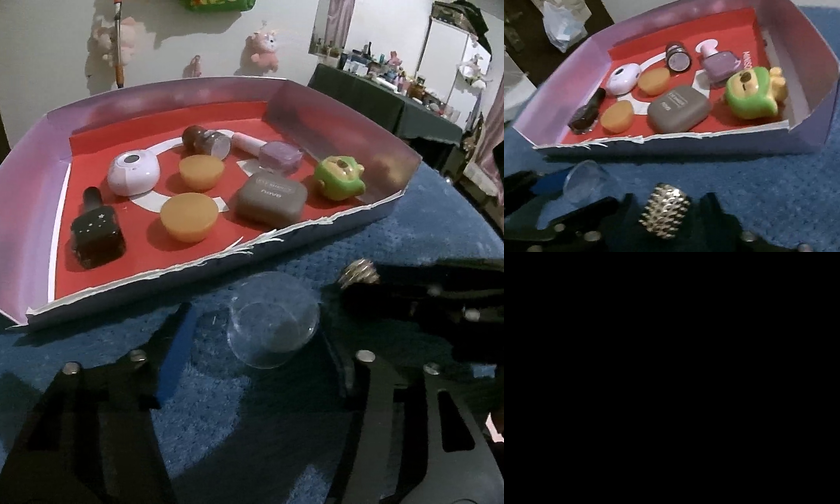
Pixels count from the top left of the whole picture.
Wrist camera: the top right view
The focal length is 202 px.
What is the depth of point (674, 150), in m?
0.138
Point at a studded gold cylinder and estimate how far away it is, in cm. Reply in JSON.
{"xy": [665, 212], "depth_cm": 11.0}
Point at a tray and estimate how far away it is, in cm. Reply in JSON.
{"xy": [816, 84], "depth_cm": 10.4}
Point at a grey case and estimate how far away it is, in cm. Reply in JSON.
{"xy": [678, 108], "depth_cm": 16.1}
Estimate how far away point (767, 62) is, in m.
0.177
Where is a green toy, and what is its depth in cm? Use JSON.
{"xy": [754, 95], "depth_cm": 12.4}
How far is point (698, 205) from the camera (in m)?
0.128
